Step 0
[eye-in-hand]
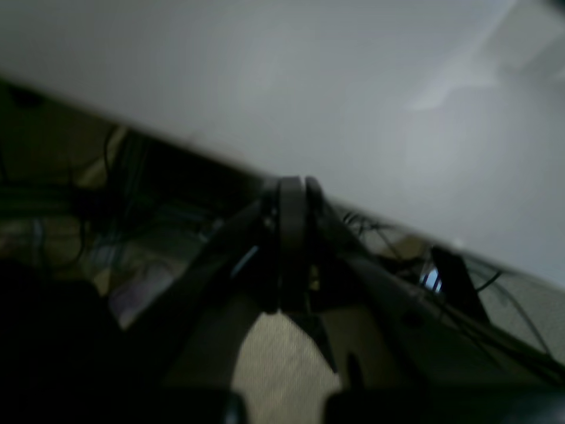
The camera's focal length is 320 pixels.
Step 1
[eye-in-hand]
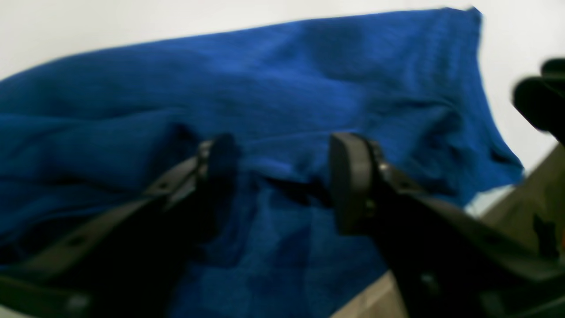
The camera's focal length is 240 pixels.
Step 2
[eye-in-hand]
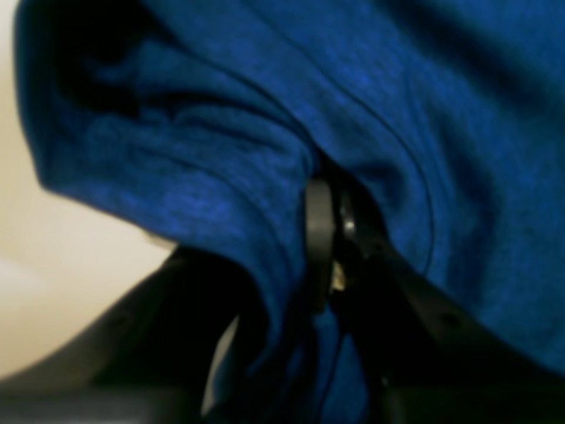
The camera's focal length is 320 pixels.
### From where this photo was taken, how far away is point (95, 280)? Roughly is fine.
Estimated at 12 cm.

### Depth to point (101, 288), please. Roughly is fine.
The depth is 12 cm.

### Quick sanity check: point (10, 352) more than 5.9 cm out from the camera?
yes

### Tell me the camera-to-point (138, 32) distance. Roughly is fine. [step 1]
Somewhere near 13 cm.

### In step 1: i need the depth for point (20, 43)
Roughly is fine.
Roughly 12 cm from the viewpoint.

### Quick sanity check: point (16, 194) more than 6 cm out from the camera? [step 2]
yes

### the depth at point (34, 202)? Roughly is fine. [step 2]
Estimated at 12 cm.

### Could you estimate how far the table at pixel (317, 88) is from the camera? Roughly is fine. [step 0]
13 cm or so.

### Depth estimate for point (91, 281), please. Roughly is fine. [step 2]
About 12 cm from the camera.

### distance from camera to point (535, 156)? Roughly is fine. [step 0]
Close to 13 cm.

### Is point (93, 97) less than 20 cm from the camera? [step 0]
yes

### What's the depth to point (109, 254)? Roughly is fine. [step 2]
I'd estimate 12 cm.

